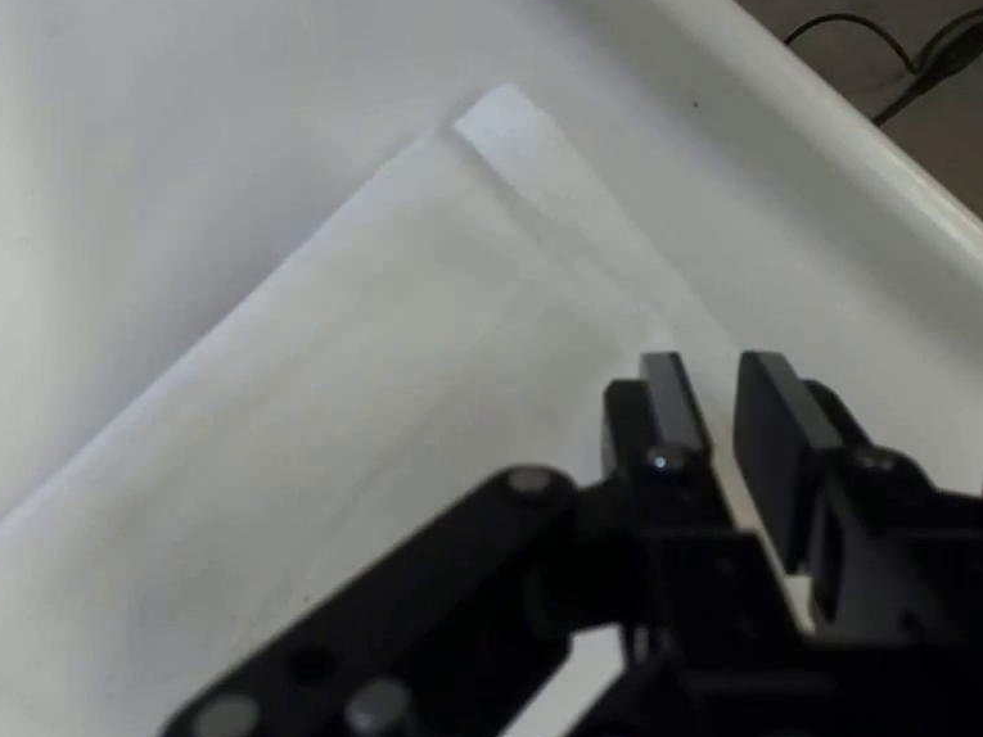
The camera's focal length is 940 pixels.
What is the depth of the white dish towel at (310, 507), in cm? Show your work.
Physical size ≈ 18.1 cm
Endpoints: (48, 721), (644, 236)
Size in the image = √((644 - 48)² + (721 - 236)²) = 768 px
Depth = focal length × physical size / size in the image = 940 × 18.1 / 768 = 22.2 cm
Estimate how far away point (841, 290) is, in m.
0.240
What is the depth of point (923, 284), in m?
0.236
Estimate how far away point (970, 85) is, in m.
1.055
